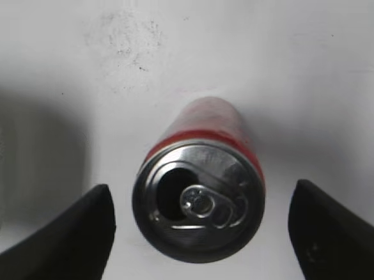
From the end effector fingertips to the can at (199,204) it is 0.6 centimeters.
